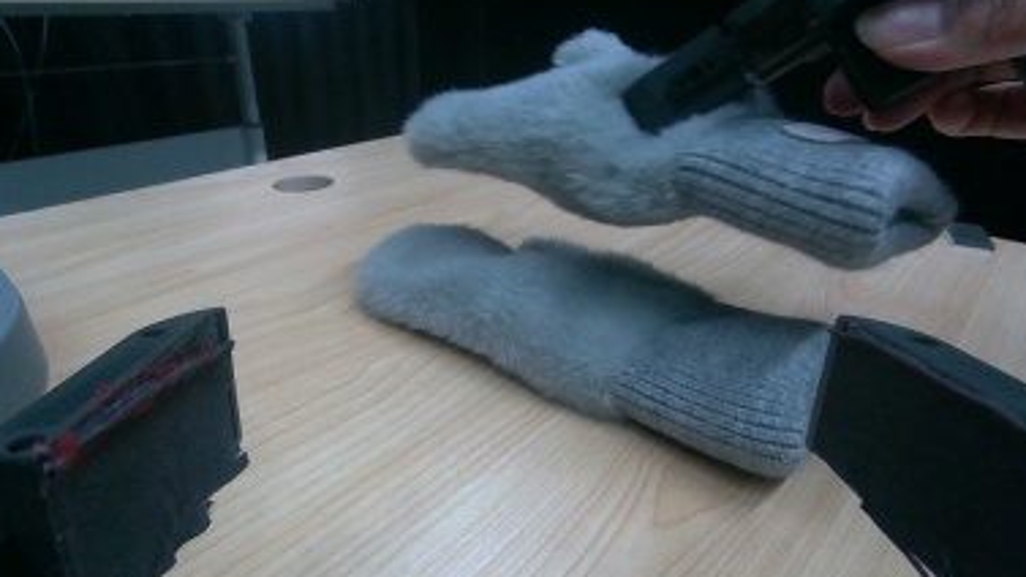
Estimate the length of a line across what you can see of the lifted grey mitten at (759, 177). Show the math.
Physical size: about 17.4 cm
Opposite edges: (485, 89), (936, 234)
Apparent size = sqrt((936 - 485)^2 + (234 - 89)^2) = 474 px
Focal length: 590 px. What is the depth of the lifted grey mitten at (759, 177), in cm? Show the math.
Depth = focal length * physical size / apparent size = 590 * 17.4 / 474 = 21.7 cm
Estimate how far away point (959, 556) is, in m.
0.07
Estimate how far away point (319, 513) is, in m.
0.18
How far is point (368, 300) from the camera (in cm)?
28.6
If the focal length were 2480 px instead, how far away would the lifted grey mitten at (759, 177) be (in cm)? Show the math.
Depth = focal length * physical size / apparent size = 2480 * 17.4 / 474 = 91.0 cm
